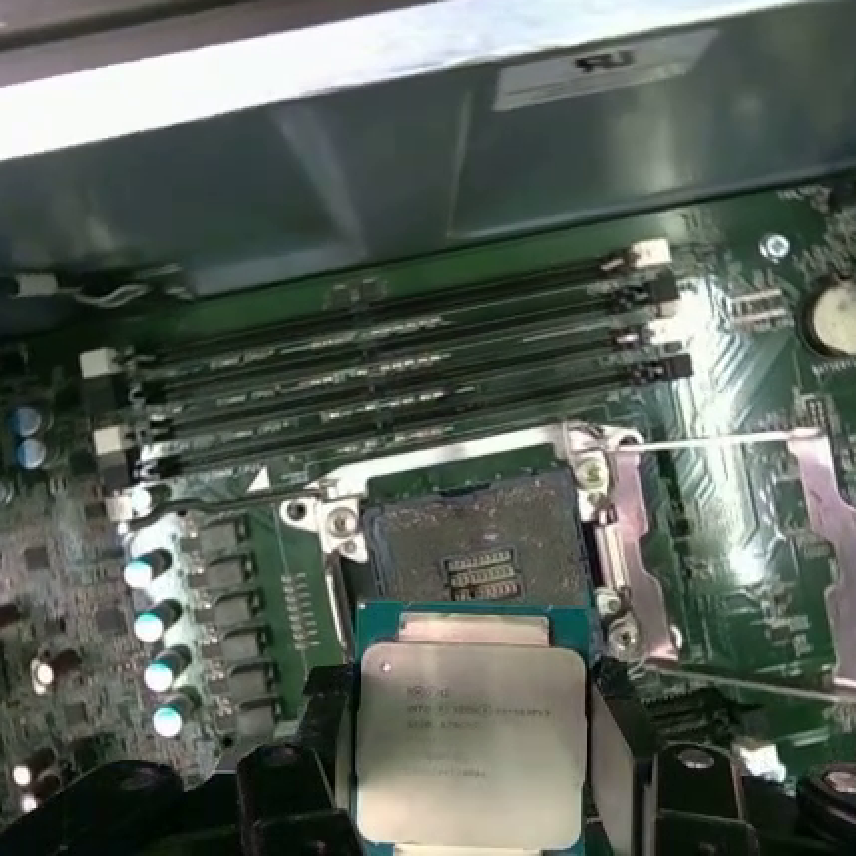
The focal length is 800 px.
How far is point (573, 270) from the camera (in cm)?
21.9
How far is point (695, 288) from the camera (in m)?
0.223
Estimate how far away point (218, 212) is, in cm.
14.9
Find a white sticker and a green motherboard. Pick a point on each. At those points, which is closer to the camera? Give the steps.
White sticker: pixel (655, 58), depth ≈ 11.2 cm
Green motherboard: pixel (402, 431), depth ≈ 22.1 cm
Comparison: 11.2 < 22.1
Closer to the camera: white sticker
